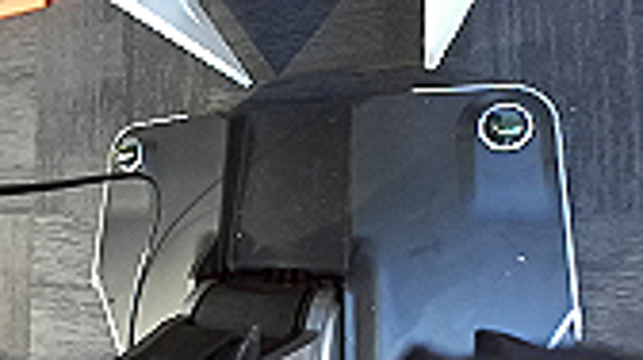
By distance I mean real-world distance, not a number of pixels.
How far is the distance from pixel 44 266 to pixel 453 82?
3.914 ft

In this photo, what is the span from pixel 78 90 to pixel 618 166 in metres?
1.291

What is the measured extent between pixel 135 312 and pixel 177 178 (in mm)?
213

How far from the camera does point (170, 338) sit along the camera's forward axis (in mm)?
326

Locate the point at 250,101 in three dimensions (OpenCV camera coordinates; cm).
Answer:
(-14.8, -19.4, 79.5)

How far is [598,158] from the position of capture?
0.587m

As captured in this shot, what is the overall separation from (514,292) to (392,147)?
0.212 metres

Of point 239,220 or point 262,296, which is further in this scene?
point 239,220

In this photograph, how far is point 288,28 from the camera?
77.4 cm

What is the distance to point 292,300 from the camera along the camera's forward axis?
0.363m

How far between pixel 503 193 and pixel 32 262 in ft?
4.032

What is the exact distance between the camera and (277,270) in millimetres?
468

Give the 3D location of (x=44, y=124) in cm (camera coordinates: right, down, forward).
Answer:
(-80.7, -17.6, 99.4)

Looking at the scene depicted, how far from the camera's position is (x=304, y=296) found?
36.8cm

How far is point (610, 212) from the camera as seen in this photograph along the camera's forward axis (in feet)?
1.889

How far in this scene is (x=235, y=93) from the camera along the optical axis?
0.808m

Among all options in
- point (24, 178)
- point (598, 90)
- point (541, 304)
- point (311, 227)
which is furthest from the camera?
point (24, 178)

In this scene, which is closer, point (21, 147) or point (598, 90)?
point (598, 90)

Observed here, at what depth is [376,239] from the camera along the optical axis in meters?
0.412

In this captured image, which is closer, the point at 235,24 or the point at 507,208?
the point at 507,208

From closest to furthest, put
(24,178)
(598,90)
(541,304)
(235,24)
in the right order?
(541,304) → (598,90) → (235,24) → (24,178)

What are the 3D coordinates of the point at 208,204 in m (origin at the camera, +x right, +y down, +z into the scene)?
(-0.154, 0.033, 0.495)

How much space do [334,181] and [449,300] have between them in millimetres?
208
